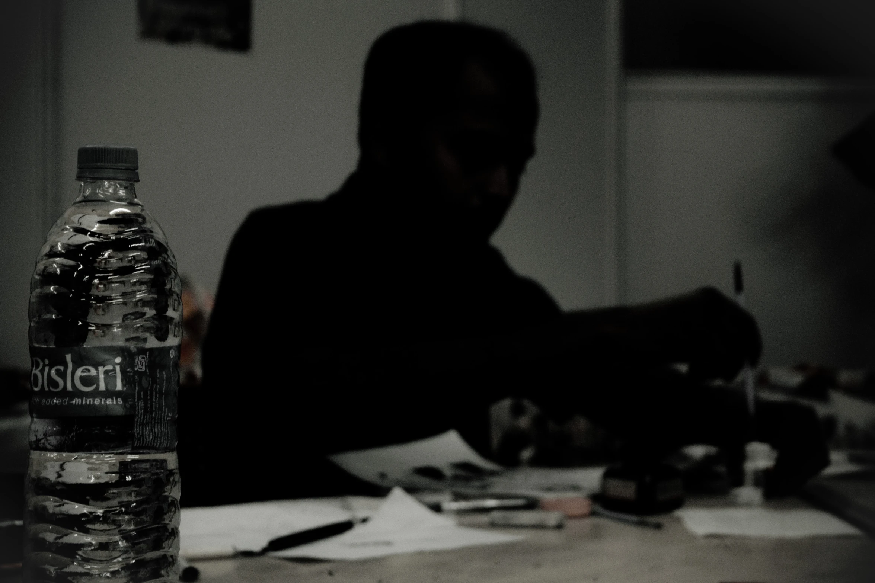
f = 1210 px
From the image, the width of the silhouetted man is estimated at 48.7 centimeters.
In camera coordinates, the silhouetted man has a depth of 112.6 centimeters.
